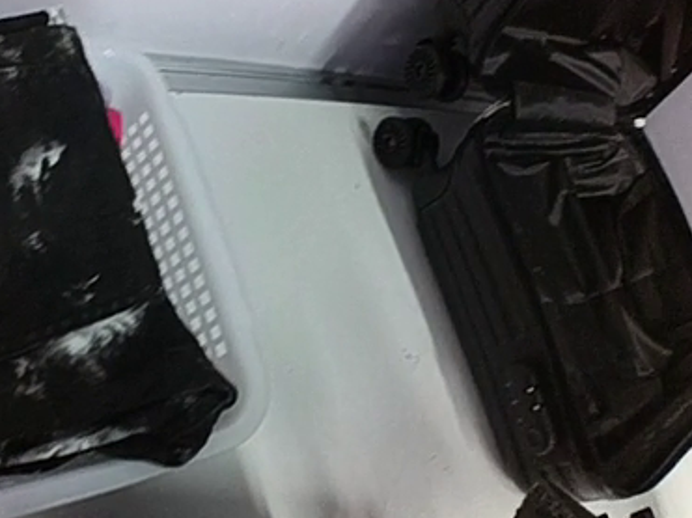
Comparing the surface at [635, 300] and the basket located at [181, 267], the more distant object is the surface at [635, 300].
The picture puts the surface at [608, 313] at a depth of 72.6 cm.
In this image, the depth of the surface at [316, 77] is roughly 67.2 cm.
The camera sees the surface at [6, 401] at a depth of 25.4 cm.
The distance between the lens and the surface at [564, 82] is 67.4 cm.
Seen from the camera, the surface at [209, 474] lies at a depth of 40.5 cm.
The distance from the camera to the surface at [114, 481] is 26.8 cm.
